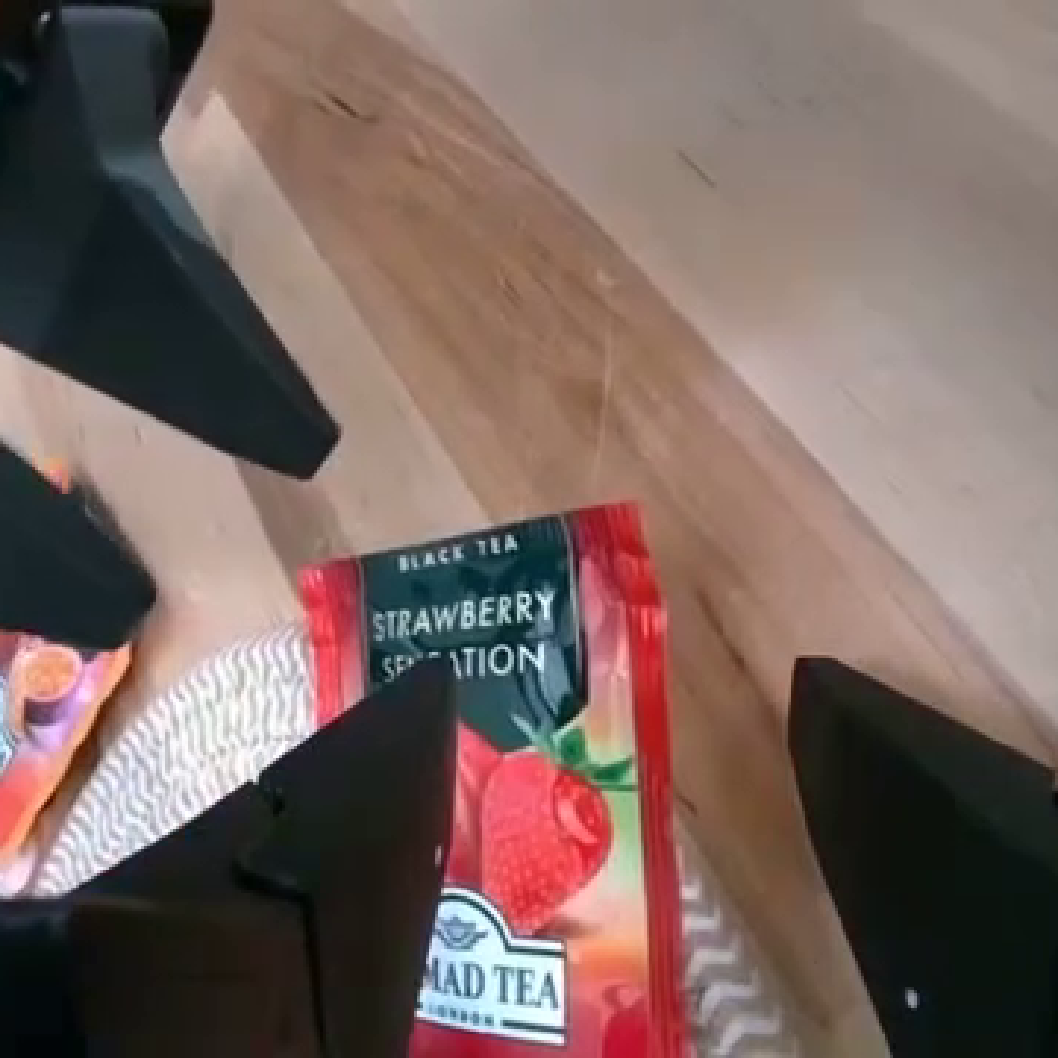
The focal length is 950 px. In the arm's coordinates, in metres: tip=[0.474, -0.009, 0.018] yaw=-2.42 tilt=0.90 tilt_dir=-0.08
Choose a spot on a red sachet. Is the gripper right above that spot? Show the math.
Red sachet: pixel (527, 771)
Spot straight below the gripper: (673, 691)
Gap right in the picture ≈ -0.018 m
Gap up in the picture ≈ -0.010 m
Picture right, in the arm's axes = (cos(yaw), sin(yaw)) = (cos(-2.42), sin(-2.42)) = (-0.751, -0.661)
Picture up, in the arm's axes = (-sin(yaw), cos(yaw)) = (0.661, -0.751)
Move = gap right · picture right + gap up · picture up = -0.018 · (-0.751, -0.661) + (-0.010) · (0.661, -0.751) = (0.007, 0.019) m
Target = tip + move = (0.474, -0.009) + (0.007, 0.019) = (0.481, 0.010) m
Length of the move = √(0.007² + 0.019²) = 0.02025 m
Lined up (within 0.02 m)? 0.02025 ≥ 0.02, so no
